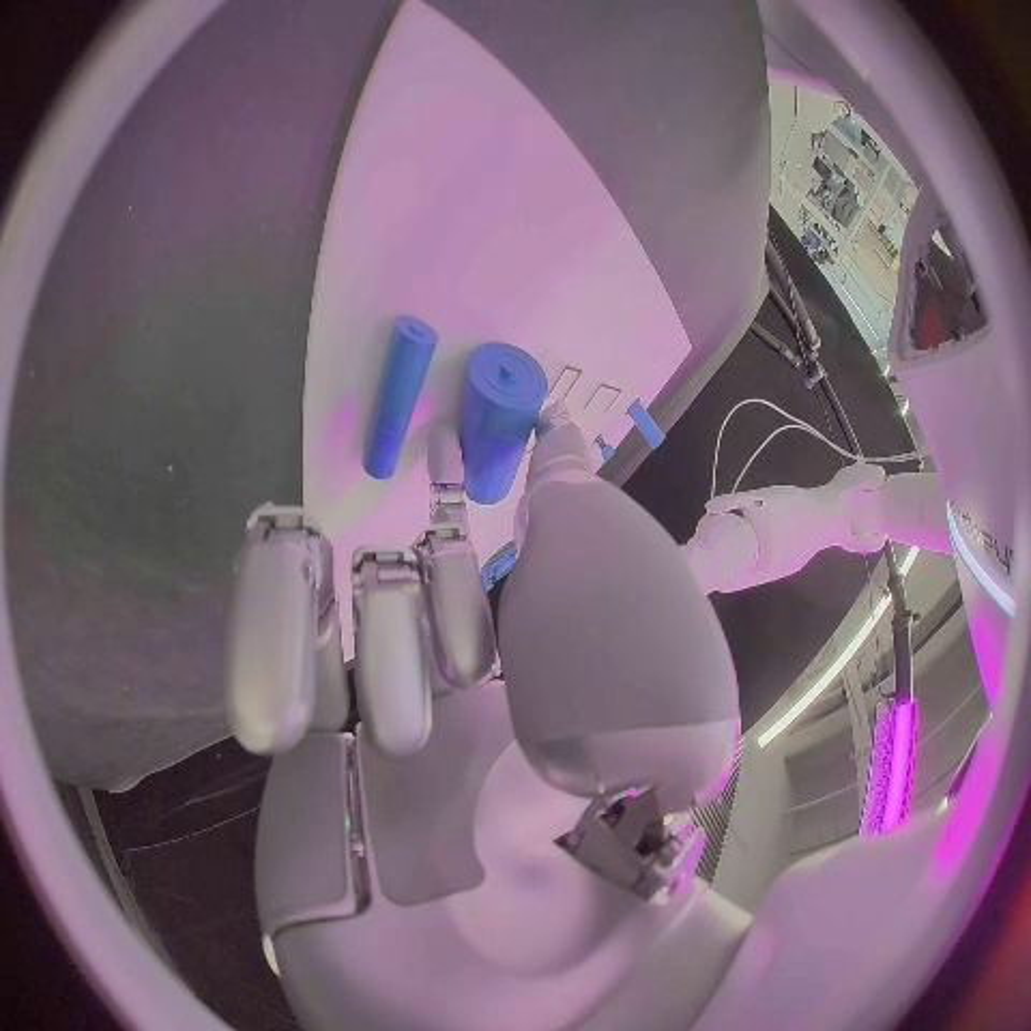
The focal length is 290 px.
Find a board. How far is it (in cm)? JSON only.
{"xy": [538, 194], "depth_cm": 7.4}
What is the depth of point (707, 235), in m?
0.146
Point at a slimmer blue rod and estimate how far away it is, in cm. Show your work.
Position in the image: (396, 391)
Edge pixels: (381, 477), (417, 320)
Span in the image = sqrt((417 - 381)^2 + (477 - 320)^2) = 161 px
Actual span: about 4.8 cm
Depth = focal length * actual span / span in the image = 290 * 4.8 / 161 = 8.6 cm
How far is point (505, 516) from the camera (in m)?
0.287
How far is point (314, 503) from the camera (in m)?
0.110
